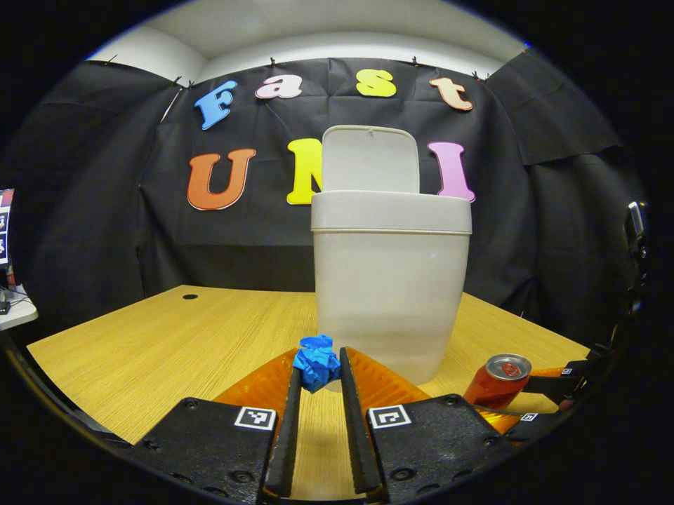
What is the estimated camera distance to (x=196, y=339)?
1.178ft

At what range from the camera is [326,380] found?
0.112m

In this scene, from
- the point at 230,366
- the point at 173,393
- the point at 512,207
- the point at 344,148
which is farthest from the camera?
the point at 512,207

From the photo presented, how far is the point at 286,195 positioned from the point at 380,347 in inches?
25.92

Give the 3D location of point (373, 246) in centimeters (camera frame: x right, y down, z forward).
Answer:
(3.6, -0.7, 22.0)

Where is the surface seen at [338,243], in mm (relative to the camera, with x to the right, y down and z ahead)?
(2, -11, 221)

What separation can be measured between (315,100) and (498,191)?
0.851m

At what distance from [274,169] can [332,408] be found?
0.804 metres

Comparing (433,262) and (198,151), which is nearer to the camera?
(433,262)

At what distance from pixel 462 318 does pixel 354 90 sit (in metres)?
1.038

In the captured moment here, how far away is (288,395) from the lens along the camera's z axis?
83 millimetres

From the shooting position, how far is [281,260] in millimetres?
750

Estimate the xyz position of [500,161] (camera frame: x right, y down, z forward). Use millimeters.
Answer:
(691, -432, 678)

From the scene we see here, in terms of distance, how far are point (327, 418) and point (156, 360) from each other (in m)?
0.309

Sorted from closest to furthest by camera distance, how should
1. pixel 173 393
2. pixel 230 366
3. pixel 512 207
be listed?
pixel 173 393 < pixel 230 366 < pixel 512 207

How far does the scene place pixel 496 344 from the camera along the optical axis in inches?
13.46

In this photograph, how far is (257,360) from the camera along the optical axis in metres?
0.326

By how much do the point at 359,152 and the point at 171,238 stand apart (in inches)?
31.33

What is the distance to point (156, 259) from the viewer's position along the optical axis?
72.1 cm

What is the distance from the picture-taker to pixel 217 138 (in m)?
0.731

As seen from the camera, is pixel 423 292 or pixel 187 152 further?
pixel 187 152

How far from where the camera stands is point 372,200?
0.212 m
